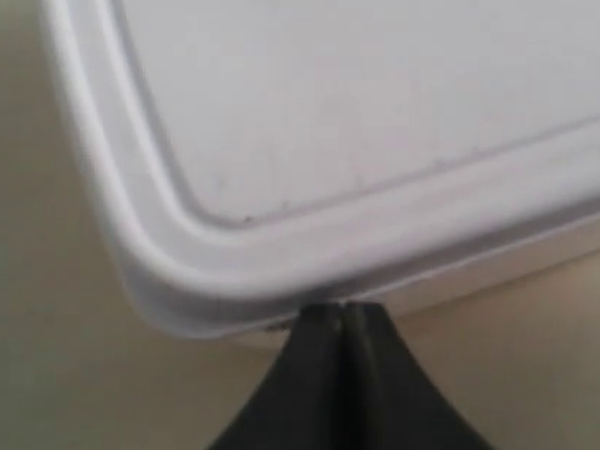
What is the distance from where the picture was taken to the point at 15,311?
19.0cm

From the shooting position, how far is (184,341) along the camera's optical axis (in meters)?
0.185

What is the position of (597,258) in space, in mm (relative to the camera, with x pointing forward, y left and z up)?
(187, -77, -9)

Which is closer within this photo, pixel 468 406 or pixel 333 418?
pixel 333 418

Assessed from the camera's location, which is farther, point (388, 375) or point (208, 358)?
point (208, 358)

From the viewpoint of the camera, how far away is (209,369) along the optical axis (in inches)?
7.18

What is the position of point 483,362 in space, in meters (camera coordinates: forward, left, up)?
(0.179, -0.045, -0.034)

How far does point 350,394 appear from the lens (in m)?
0.099

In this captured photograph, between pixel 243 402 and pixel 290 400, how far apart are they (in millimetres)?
96

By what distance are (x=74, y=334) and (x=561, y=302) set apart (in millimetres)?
122

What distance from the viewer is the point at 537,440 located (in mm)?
173

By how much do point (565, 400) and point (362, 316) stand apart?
90 mm

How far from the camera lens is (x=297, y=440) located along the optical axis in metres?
0.079

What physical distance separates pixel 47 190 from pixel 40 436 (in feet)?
0.207

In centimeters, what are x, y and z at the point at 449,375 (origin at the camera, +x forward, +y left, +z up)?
(17.9, -3.6, -3.7)

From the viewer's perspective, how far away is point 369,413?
8.5 centimetres

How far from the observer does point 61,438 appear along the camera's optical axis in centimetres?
17.9

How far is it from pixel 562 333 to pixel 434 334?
0.032 meters

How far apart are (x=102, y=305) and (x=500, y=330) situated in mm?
101

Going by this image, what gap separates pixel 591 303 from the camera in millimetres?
183
